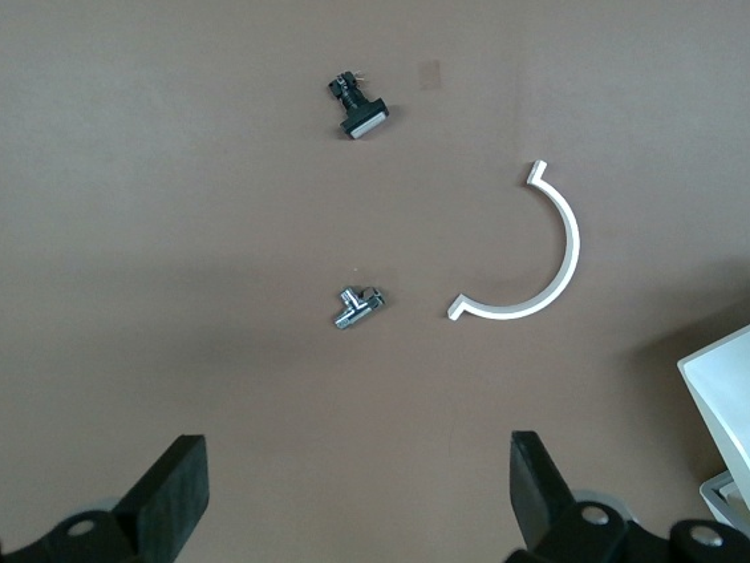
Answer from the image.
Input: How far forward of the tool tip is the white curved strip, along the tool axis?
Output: 39.2 cm
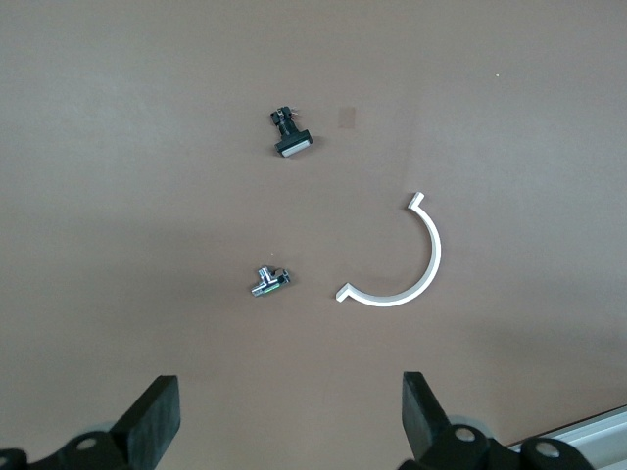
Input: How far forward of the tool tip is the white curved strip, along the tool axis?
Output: 38.6 cm
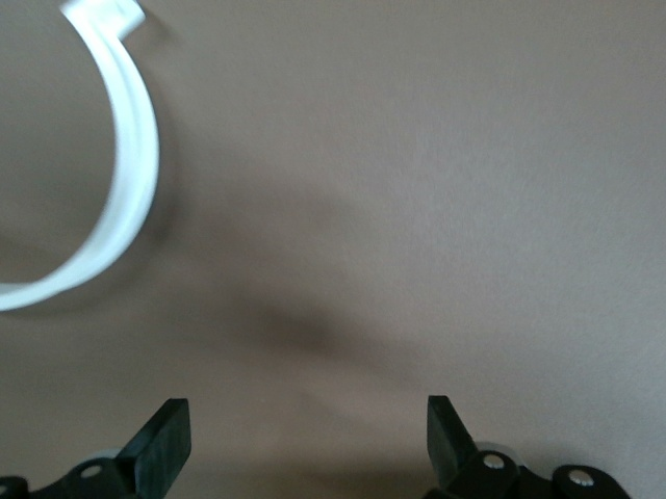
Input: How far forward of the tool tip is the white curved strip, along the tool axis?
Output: 2.3 cm
